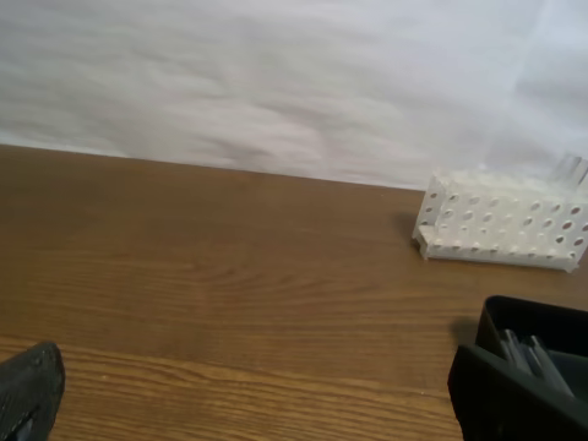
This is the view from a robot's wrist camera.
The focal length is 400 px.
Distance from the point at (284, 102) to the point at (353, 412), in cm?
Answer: 43.6
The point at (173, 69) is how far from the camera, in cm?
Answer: 56.4
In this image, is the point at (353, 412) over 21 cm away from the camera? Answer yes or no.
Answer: Yes
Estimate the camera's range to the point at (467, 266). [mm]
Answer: 477
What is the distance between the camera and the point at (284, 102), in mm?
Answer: 588
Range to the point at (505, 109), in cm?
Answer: 59.2
